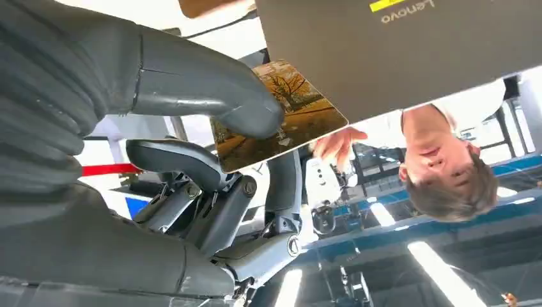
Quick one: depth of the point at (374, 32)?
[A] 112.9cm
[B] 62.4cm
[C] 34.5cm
[C] 34.5cm
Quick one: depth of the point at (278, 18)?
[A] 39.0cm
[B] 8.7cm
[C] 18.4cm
[A] 39.0cm
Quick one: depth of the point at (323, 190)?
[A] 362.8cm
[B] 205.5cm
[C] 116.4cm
[B] 205.5cm
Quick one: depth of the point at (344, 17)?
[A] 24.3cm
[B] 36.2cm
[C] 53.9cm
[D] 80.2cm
[B] 36.2cm
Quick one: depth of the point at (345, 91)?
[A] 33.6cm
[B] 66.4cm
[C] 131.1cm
[A] 33.6cm
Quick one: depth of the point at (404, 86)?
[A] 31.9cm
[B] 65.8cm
[A] 31.9cm
